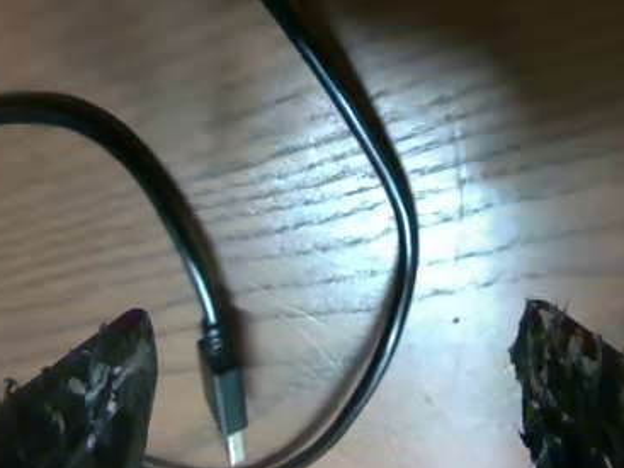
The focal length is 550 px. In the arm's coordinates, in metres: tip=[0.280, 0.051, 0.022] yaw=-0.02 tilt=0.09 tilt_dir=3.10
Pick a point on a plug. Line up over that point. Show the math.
Plug: at (221, 371)
Where the gripper would land: (339, 254)
Gap right in the picture ≈ -0.030 m
Gap up in the picture ≈ -0.038 m
Picture right, in the arm's axes = (cos(yaw), sin(yaw)) = (cos(-0.02), sin(-0.02)) = (1.000, -0.020)
Picture up, in the arm's axes = (-sin(yaw), cos(yaw)) = (0.020, 1.000)
Move = gap right × picture right + gap up × picture up = -0.030 × (1.000, -0.020) + (-0.038) × (0.020, 1.000) = (-0.031, -0.037) m
Goal = tip + move = (0.280, 0.051) + (-0.031, -0.037) = (0.249, 0.014) m
Distance to move = √((-0.031)² + (-0.037)²) = 0.048 m
Lined up before moving (within 0.02 m)? 0.048 ≥ 0.02, so no
